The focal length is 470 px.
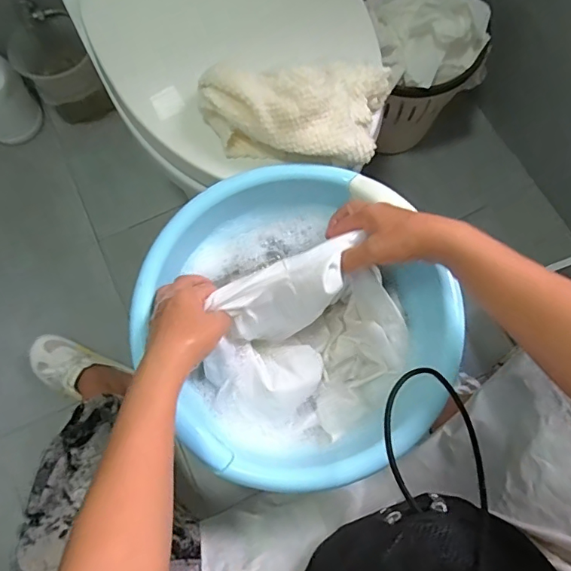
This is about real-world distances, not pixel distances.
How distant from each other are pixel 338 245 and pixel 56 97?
824 millimetres

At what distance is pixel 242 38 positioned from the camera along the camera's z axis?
2.163ft

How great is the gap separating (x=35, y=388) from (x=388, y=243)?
33.33 inches

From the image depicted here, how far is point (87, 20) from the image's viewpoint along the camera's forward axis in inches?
25.25

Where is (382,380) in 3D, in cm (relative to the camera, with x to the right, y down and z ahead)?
(11.1, 10.9, 54.4)

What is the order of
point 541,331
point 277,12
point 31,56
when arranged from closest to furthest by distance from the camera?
point 541,331 → point 277,12 → point 31,56

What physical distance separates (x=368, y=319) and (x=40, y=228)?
0.815 m

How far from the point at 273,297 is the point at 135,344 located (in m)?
0.151

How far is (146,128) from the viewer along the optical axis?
23.46 inches

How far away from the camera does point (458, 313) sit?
50.4cm

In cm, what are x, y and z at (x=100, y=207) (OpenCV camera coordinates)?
(-40.6, -17.1, 103.6)

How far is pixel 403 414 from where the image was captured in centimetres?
47.8

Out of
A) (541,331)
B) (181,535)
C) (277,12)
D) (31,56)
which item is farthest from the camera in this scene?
(31,56)

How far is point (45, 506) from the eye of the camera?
0.531 meters

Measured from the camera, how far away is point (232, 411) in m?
0.524

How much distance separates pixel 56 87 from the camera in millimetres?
978

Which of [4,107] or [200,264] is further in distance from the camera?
[4,107]

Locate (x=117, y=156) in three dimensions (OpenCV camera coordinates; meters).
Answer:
(-0.378, -0.290, 1.059)

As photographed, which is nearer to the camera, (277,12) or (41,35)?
(277,12)

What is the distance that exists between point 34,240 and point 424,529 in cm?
96.5

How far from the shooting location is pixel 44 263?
100.5 centimetres

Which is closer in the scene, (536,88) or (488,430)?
(488,430)

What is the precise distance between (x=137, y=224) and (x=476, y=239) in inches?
31.38
